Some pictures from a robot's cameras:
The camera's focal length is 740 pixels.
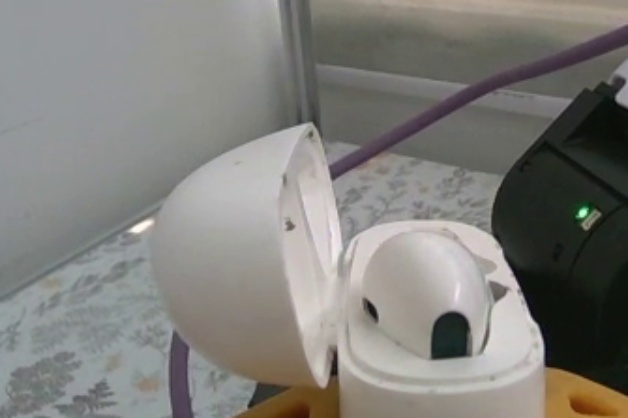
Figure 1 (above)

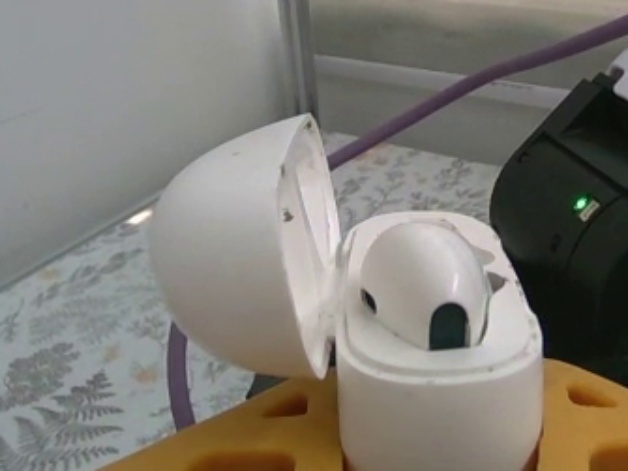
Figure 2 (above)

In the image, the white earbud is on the right.
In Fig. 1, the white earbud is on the right.
